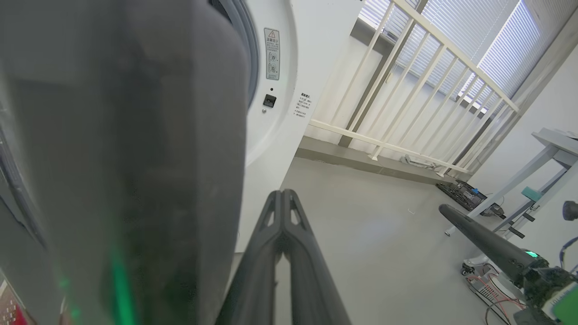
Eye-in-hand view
<question>Which is farther from the spot the photo was taken from, the white railing seen at <406, 90> or the dark board seen at <465, 192>?</question>
<answer>the dark board</answer>
<question>From the camera, how far is the surface at <337, 143>?</question>
<answer>approx. 5.5 ft</answer>
<question>The surface at <380, 104> and the surface at <392, 294>: which is further from the camera?</question>
<answer>the surface at <380, 104></answer>
<question>Depth reading at the surface at <495, 109>?</question>
<answer>approx. 5.9 ft</answer>
<question>Which lies at the greater depth: the surface at <437, 69> or the surface at <524, 140>?</question>
<answer>the surface at <524, 140></answer>
<question>Tell me the distance from the viewpoint to the surface at <403, 108>.</question>
<answer>approx. 4.8 ft</answer>
<question>How far off is the surface at <403, 108> from the dark board seen at <465, 192>?</question>
<answer>approx. 3.7 ft</answer>
